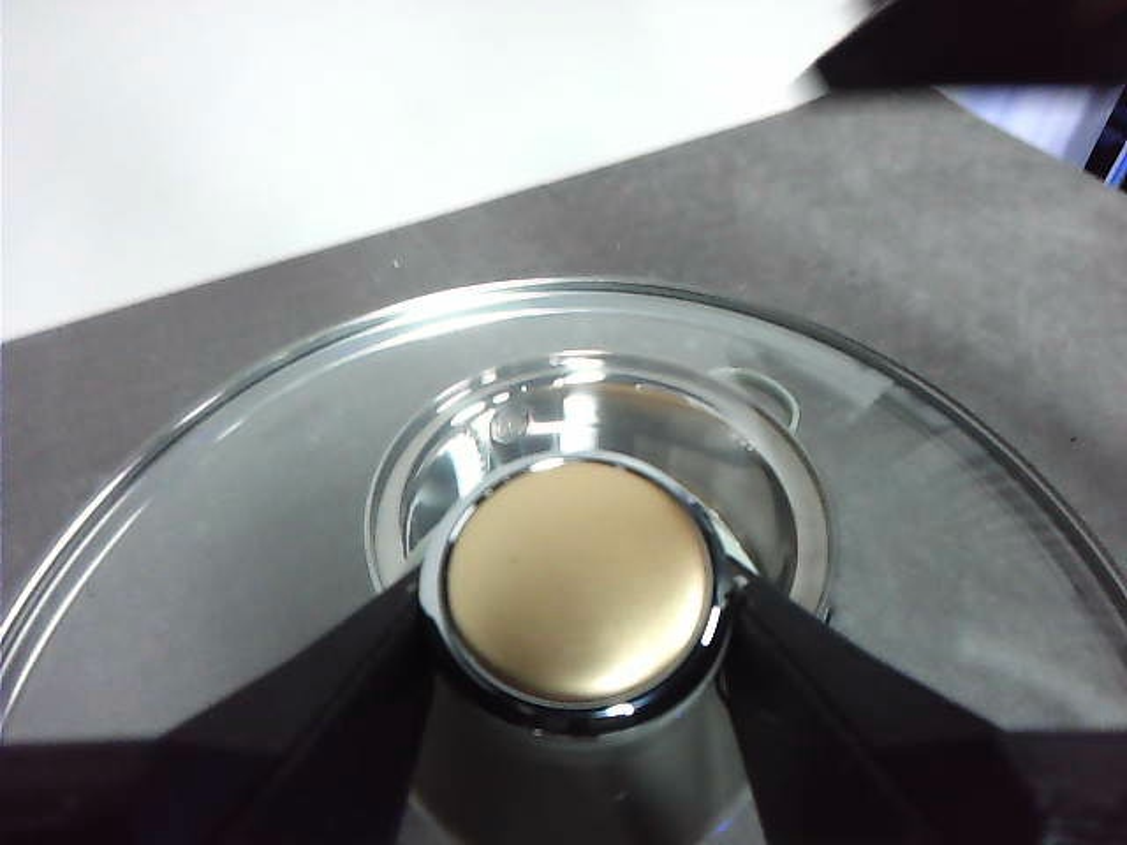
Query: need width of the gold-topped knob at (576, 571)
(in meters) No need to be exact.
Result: Best guess: 0.03 m.
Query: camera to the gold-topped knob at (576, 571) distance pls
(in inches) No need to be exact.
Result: 4 in from the camera.
